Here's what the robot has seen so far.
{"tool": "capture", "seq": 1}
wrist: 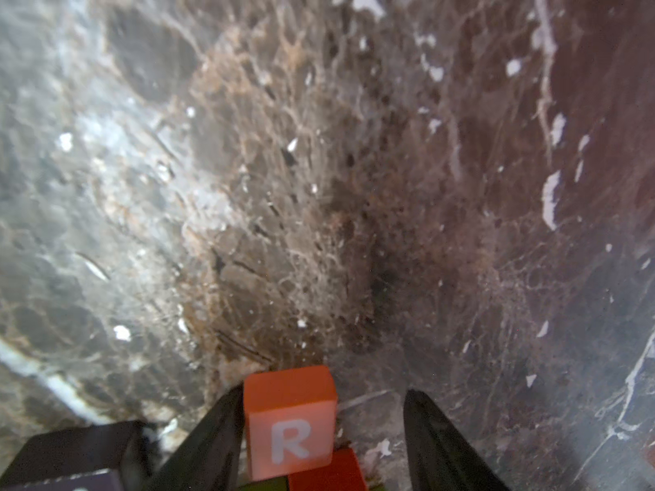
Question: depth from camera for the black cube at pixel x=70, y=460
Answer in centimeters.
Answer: 7.5

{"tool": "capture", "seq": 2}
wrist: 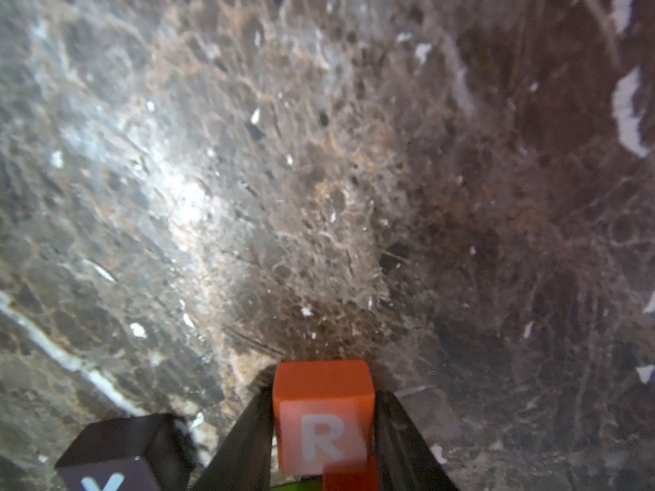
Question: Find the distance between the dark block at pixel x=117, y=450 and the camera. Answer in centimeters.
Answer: 8.3

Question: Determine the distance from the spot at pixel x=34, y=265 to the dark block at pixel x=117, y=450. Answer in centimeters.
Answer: 5.8

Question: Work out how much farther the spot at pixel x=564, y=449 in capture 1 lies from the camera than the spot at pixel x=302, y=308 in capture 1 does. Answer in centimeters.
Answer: 8.1

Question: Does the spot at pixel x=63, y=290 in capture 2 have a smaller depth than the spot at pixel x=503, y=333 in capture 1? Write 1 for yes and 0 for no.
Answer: 1

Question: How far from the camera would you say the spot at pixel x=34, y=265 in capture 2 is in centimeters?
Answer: 7.5

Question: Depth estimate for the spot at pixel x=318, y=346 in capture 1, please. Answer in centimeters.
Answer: 9.6

